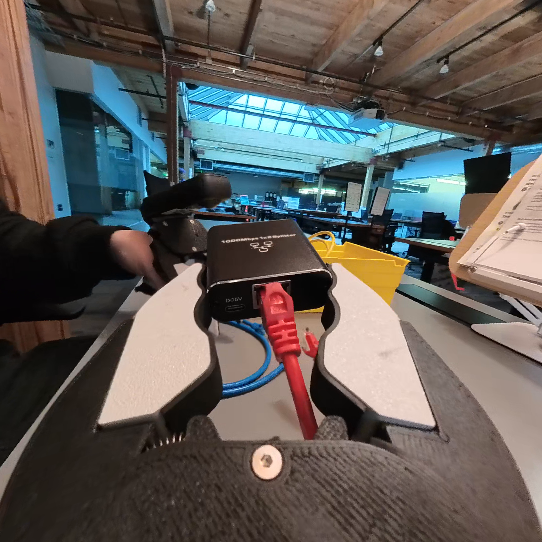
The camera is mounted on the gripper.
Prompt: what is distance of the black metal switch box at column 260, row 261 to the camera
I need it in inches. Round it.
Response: 5 in

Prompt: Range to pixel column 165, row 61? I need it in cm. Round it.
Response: 444 cm

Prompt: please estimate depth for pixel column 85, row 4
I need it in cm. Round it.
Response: 388 cm

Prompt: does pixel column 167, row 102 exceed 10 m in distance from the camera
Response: No

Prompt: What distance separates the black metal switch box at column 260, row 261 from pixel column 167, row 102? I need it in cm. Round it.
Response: 577 cm

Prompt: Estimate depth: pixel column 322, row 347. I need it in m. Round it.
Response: 0.08 m

